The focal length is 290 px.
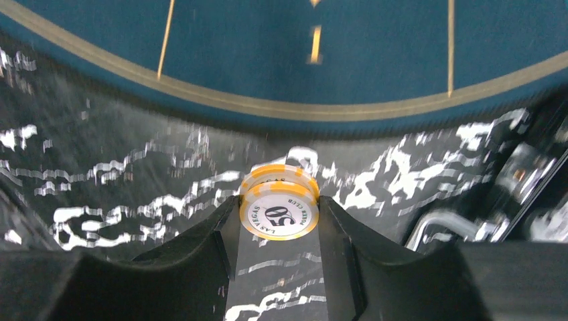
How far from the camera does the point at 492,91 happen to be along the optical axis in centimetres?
16.9

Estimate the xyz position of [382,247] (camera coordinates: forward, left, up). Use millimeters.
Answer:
(74, -25, -22)

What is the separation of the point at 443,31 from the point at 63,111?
0.226 meters

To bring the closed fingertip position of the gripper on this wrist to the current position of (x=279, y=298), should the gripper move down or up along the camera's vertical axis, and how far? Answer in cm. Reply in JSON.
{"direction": "down", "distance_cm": 10.6}

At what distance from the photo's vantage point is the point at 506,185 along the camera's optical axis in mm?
183

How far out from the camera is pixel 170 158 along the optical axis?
19.5 centimetres

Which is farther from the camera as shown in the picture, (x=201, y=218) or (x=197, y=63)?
(x=201, y=218)

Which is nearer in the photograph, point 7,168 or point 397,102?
point 397,102

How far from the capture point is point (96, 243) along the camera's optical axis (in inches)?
9.18

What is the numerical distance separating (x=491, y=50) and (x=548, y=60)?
0.111 feet

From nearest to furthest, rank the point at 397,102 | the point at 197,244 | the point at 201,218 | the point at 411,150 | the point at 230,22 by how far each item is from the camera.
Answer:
the point at 197,244 < the point at 230,22 < the point at 397,102 < the point at 411,150 < the point at 201,218

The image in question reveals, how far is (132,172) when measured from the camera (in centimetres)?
20.0

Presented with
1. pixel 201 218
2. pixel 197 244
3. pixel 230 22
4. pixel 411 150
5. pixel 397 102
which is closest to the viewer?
pixel 197 244

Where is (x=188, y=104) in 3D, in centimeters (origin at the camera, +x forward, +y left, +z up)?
(17.2, 5.7, 3.5)

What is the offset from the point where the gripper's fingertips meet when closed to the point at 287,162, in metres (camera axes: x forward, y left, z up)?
(0.048, -0.004, 0.020)

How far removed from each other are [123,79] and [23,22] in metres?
0.053

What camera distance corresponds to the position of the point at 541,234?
0.182m

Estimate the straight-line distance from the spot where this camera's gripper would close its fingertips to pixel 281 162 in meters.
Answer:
0.051

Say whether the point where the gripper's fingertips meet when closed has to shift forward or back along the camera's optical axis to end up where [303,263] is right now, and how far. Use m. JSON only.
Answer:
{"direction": "back", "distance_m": 0.086}

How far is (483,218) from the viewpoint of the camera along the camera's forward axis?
193 millimetres

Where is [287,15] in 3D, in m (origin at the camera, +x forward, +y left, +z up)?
(0.149, -0.001, 0.076)

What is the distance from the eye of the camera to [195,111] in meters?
0.174

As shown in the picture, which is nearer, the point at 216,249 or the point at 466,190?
the point at 216,249

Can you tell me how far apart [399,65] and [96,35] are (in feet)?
0.541

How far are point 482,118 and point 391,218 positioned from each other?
9.2 cm

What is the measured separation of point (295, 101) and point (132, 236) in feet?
0.551

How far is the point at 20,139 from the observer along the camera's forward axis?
0.187 metres
